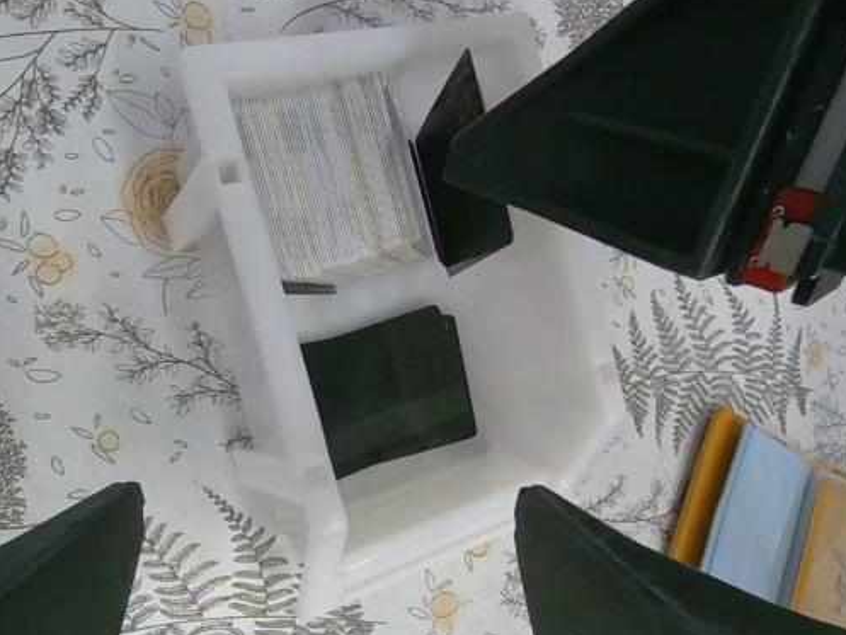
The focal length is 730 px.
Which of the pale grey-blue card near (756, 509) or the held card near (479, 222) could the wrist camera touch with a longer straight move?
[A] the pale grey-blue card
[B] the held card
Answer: A
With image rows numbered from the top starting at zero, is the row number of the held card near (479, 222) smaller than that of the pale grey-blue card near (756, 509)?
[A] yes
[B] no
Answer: A
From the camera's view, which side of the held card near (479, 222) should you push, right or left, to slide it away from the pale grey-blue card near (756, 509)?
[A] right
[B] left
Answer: A
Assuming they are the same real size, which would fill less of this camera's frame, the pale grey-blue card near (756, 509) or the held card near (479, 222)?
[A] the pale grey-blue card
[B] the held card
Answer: A
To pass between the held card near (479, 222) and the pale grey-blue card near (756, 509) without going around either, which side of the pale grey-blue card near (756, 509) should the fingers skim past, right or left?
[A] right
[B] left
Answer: B
